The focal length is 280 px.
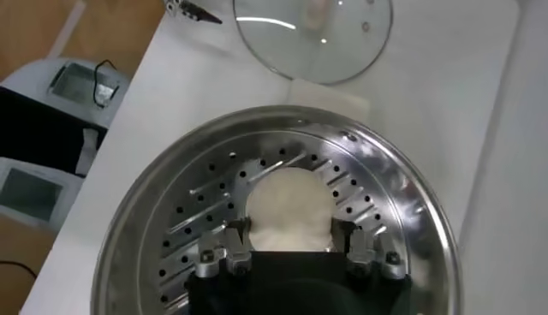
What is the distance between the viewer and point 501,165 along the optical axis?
1.570ft

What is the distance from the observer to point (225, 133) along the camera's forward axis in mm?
264

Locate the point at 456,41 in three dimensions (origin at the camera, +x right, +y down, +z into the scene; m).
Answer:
(0.323, -0.215, 0.506)

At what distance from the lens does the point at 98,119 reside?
36.38 inches

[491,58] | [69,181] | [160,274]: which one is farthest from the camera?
[69,181]

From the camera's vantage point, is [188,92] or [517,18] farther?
[517,18]

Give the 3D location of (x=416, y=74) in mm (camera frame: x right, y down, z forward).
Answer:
(242, -149, 490)

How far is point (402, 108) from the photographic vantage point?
48.0 cm

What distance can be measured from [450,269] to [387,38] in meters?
0.397

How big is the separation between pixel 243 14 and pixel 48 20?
47.71 inches

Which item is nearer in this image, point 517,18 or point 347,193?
point 347,193

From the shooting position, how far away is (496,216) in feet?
1.524

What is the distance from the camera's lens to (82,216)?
16.67 inches

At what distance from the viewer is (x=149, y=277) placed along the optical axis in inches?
10.78

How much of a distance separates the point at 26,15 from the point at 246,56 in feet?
4.286

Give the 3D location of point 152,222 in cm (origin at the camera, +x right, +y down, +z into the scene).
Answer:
(-12.0, 6.0, 27.3)

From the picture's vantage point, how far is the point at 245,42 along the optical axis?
474 millimetres

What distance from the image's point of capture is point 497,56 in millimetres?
508

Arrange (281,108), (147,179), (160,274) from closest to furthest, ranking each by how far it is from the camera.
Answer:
1. (147,179)
2. (281,108)
3. (160,274)

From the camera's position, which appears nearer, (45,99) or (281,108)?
(281,108)

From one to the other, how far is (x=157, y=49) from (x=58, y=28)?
1099 millimetres

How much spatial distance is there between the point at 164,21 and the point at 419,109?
0.456 m

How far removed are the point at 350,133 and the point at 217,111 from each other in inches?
10.11
